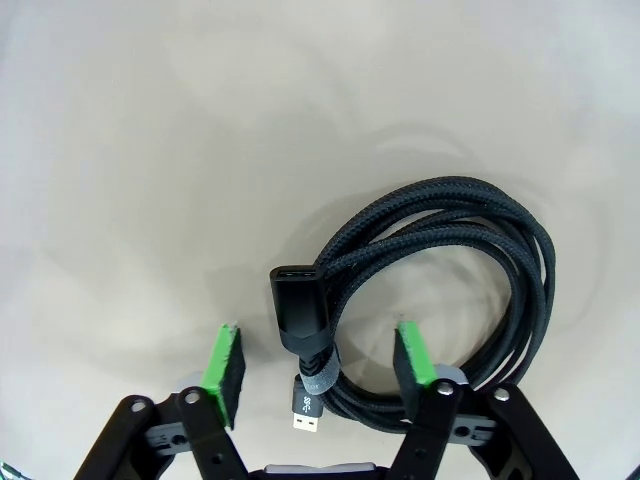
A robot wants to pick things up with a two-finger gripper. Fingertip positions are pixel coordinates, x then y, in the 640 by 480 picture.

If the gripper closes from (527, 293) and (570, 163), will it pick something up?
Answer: No

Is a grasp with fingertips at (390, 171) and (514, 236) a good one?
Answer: No

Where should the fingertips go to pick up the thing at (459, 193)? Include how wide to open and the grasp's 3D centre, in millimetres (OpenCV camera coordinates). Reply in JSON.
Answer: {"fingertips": [[444, 264], [482, 150]], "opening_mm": 49, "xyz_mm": [59, -15, 137]}

